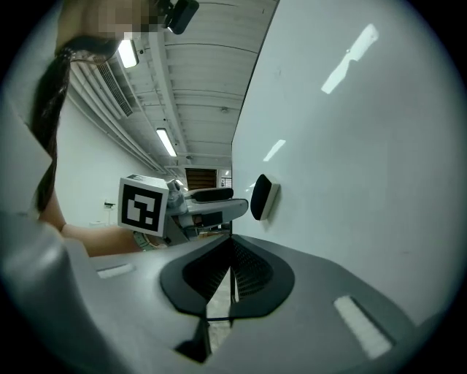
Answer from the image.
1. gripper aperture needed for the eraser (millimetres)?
53 mm
